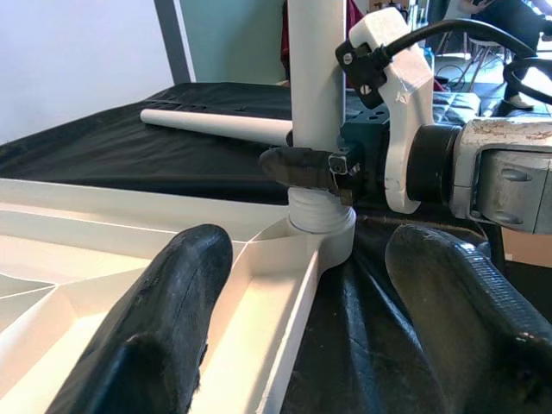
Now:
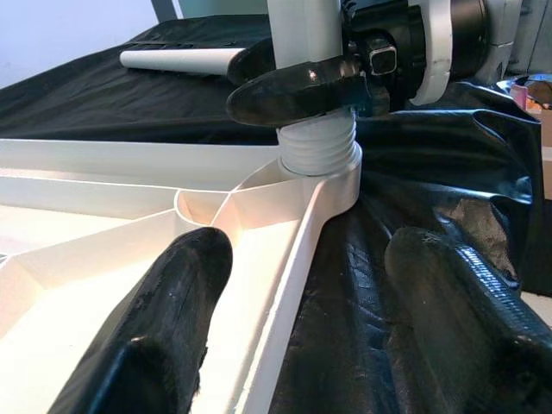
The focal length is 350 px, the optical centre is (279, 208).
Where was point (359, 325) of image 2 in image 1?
[349, 354]
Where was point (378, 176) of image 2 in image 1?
[367, 234]
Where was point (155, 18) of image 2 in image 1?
[171, 80]
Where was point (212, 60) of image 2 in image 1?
[226, 125]
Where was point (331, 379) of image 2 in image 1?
[327, 398]
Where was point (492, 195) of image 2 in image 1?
hidden
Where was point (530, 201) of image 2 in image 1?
hidden
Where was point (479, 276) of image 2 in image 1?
on the gripper
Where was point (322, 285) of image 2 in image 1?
[320, 322]
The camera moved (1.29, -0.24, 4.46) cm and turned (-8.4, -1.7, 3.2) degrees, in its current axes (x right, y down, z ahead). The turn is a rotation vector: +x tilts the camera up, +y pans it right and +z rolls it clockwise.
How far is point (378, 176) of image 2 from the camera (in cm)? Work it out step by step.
Same point in image 1: (367, 234)
Lens distortion: small
Without the rotation = (367, 234) rotated by (8.4, 1.7, -3.2) degrees = (378, 177)
Disparity in y = 177 - 176 = 1 px, too small to triangulate
Estimated depth ≈ 23.4 cm
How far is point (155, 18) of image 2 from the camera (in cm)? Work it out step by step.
Same point in image 1: (171, 80)
Lens distortion: small
Without the rotation = (171, 80) rotated by (8.4, 1.7, -3.2) degrees = (167, 26)
Disparity in x = 167 - 155 = 12 px
Pixels from centre = 167 - 279 = -112 px
Depth = (focal length * move right - pixels from centre * move ahead) / disparity = (350 * 1.29 - (-112) * 4.46) / 12 = (451.5 - (-499.52)) / 12 = 951.02 / 12 = 79.3 cm
